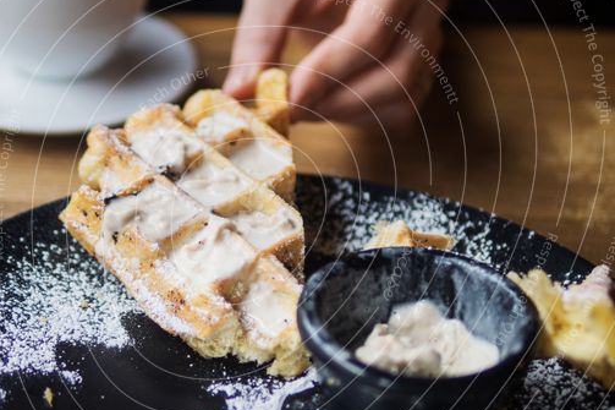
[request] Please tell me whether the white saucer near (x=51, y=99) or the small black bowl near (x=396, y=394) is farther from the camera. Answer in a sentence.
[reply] It's the white saucer.
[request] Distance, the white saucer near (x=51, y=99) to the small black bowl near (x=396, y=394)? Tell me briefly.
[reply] 285 millimetres or so.
